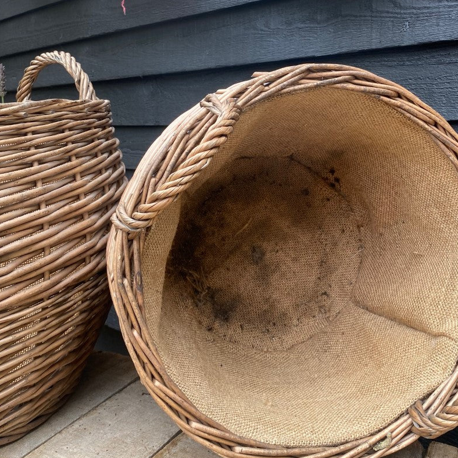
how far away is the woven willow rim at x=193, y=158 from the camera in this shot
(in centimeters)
The camera is 76.4 cm from the woven willow rim at x=193, y=158.

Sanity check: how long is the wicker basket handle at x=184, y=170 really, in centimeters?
21.1 cm, roughly.

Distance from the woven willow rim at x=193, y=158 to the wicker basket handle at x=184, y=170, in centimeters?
~1.8 cm

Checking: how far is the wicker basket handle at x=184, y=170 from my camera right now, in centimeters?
Its depth is about 75.9 cm.

